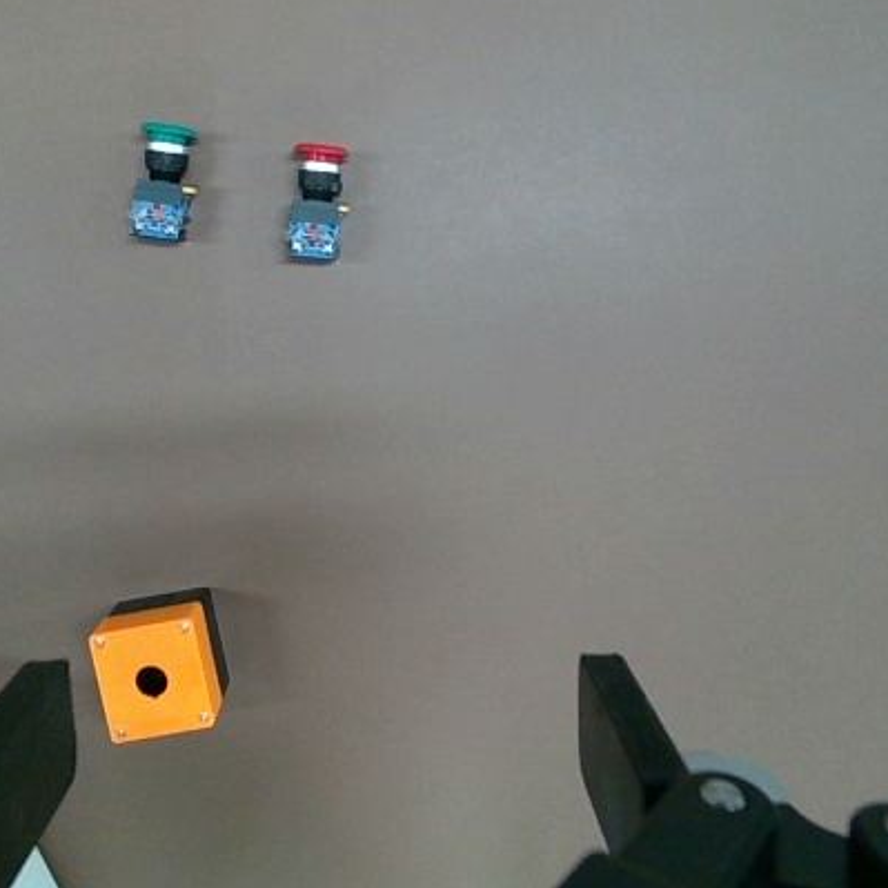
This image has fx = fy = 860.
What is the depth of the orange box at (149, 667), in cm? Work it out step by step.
True size ≈ 8.2 cm
Edge pixels: (98, 678), (220, 654)
Size in pixels = √((220 − 98)² + (678 − 654)²) = 124 px
Depth = focal length × true size / size in pixels = 860 × 8.2 / 124 = 56.9 cm
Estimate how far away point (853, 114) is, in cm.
60.6
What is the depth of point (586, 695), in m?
0.144
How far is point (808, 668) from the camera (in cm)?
64.6
